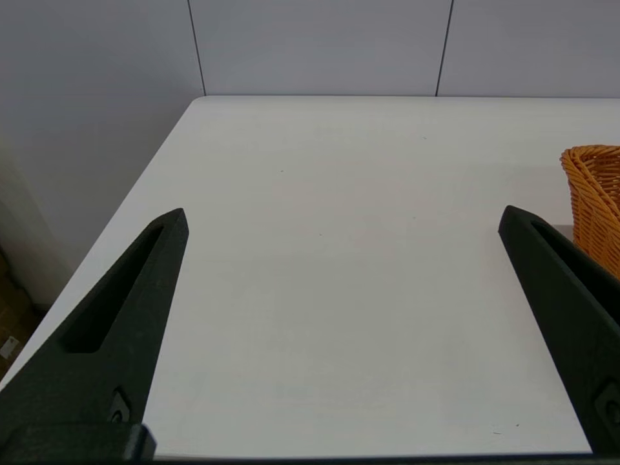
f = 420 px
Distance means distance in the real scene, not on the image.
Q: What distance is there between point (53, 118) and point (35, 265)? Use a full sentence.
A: The direct distance between point (53, 118) and point (35, 265) works out to 20.1 inches.
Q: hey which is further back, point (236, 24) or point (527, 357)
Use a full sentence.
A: Of point (236, 24) and point (527, 357), the more distant from the viewpoint is point (236, 24).
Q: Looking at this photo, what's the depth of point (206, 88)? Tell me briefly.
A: The camera is separated from point (206, 88) by 28.1 inches.
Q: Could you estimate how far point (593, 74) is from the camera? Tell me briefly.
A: Point (593, 74) is at a depth of 26.6 inches.
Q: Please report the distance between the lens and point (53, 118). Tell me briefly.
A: The camera sees point (53, 118) at a depth of 29.8 inches.
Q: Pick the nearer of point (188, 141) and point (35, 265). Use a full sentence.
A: Looking at point (188, 141) and point (35, 265), the camera sits closer to point (188, 141).
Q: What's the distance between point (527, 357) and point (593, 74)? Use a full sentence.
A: Measured point to point, point (527, 357) and point (593, 74) are 23.2 inches apart.
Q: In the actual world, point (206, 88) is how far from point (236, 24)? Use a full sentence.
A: The vector from point (206, 88) to point (236, 24) has a length of 4.6 inches.
